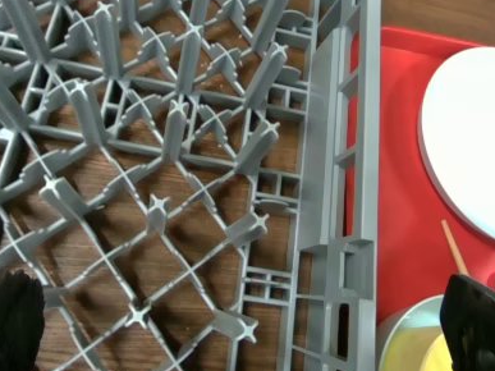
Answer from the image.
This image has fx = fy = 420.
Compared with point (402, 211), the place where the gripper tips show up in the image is lower.
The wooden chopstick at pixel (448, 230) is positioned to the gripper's right.
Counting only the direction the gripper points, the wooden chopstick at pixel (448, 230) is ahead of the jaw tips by 201 mm.
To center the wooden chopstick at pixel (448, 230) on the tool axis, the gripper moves 166 mm right and 133 mm down.
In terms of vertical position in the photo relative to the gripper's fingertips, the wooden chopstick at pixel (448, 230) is further up.
